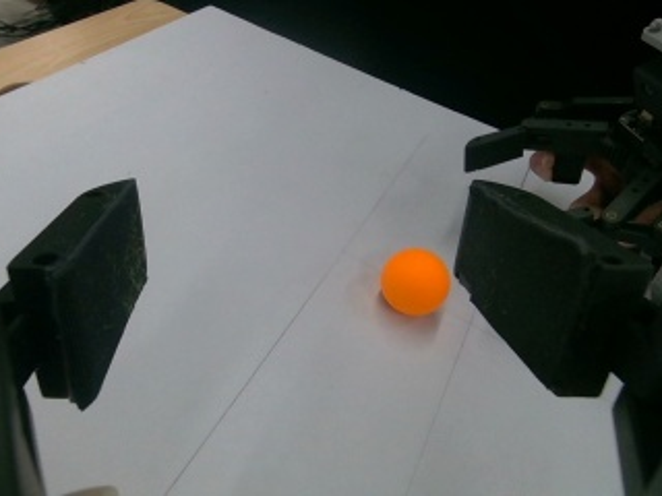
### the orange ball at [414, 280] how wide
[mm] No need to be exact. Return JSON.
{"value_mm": 38}

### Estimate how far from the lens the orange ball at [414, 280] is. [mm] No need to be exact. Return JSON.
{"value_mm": 255}

